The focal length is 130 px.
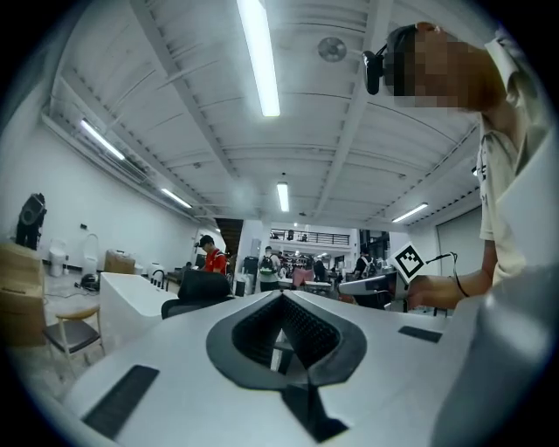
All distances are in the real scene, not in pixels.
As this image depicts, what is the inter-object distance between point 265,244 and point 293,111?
352.7 cm

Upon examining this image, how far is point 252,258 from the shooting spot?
430.5 cm

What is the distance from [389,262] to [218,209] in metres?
4.737

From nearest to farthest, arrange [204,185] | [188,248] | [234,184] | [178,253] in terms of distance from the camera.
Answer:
1. [234,184]
2. [204,185]
3. [178,253]
4. [188,248]

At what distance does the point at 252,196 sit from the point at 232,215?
4.569ft

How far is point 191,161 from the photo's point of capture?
2259 millimetres

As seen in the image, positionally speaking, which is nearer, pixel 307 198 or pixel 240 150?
pixel 240 150

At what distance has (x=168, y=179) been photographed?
248.9 centimetres

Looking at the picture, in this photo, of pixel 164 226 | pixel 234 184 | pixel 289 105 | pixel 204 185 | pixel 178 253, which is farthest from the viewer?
pixel 178 253

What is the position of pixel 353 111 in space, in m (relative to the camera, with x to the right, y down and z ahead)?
(0.808, -1.246, 1.064)

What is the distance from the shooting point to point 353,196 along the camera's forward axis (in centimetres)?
297.5

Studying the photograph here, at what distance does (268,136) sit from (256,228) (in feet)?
12.248

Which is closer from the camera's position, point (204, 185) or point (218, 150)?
point (218, 150)

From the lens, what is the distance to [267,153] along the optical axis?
2.021 m

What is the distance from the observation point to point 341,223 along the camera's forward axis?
13.598ft

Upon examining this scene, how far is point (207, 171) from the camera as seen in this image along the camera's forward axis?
8.418 ft

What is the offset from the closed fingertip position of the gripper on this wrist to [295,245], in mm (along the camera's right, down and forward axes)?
(638, 782, 5077)

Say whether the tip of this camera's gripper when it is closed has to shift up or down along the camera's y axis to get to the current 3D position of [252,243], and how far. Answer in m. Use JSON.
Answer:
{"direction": "down", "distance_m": 0.642}

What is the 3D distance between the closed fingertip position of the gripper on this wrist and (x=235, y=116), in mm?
2047

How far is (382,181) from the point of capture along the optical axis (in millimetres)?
2199

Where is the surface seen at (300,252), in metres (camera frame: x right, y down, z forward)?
(0.891, 1.162, 5.371)

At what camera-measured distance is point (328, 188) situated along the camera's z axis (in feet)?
8.080

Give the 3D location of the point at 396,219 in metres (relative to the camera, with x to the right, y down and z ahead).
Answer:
(3.056, -0.138, 2.767)

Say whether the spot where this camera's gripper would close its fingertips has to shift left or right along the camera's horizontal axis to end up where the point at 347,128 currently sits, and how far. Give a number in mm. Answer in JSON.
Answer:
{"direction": "right", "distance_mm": 823}

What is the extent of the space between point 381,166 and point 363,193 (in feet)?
3.134

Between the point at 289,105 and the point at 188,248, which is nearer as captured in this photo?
the point at 289,105

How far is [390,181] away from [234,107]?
299.0 centimetres
